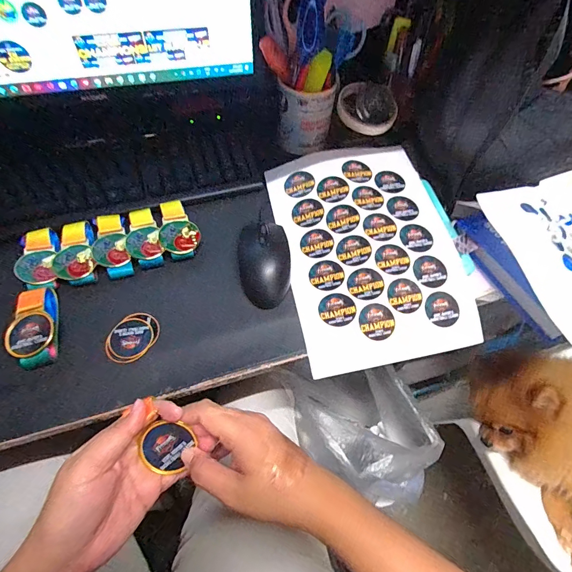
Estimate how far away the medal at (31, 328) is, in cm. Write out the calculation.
Endpoints: (31, 289), (31, 369)
Real size ≈ 8.3 cm
Size in the image = 369 - 289 = 80 px
Focal length ≈ 350 px
Distance from the camera = focal length × real size / size in the image = 350 × 8.3 / 80 = 36.3 cm
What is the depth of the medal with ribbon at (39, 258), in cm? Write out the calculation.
Endpoints: (36, 230), (36, 288)
Real size ≈ 6.7 cm
Size in the image = 288 - 230 = 58 px
Distance from the camera = focal length × real size / size in the image = 350 × 6.7 / 58 = 40.4 cm
